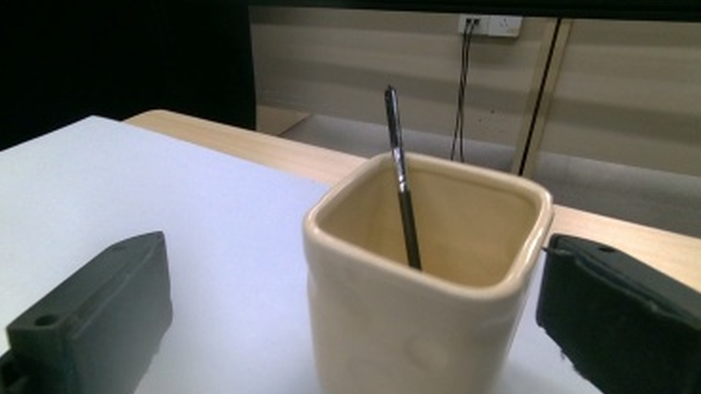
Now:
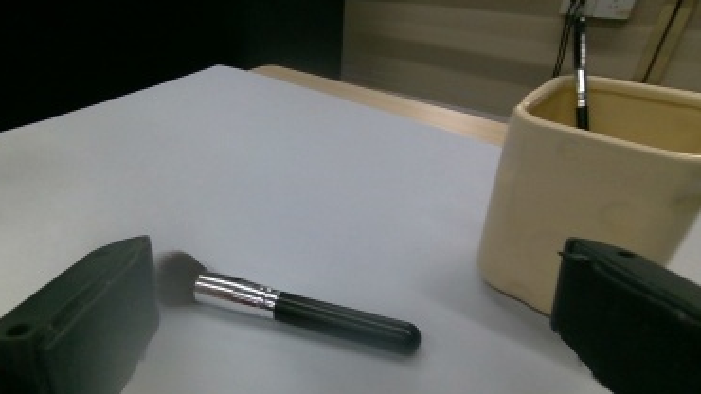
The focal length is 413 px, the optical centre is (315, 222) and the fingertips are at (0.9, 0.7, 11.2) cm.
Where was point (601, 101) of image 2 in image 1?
[424, 182]
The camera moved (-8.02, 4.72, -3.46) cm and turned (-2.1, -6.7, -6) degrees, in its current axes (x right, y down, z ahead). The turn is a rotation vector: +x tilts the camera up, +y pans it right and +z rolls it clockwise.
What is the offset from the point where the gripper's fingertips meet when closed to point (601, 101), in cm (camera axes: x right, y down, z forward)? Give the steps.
Match in image 1: (424, 182)
Lens distortion: small
With the camera's turn undone = (424, 182) rotated by (2.1, 6.7, 6) degrees = (483, 180)
Parallax in x = 483 − 601 = -118 px
Pixels from centre = 483 − 315 = 168 px
Depth = (focal length × move right − pixels from centre × move ahead) ÷ parallax = (413 × (-8.02) − 168 × (-3.46)) ÷ (-118) = (-3312.26 − (-581.28)) ÷ (-118) = -2730.98 ÷ (-118) = 23.1 cm
Right of the camera ≈ 16.2 cm
Down from the camera ≈ -6.9 cm
From the fingertips = (right, down, depth) − fingertips = (16.2, -6.9, 23.1) − (0.9, 0.7, 11.2) = (15.3, -7.6, 11.9) cm
Is that point where the fingertips would close? no
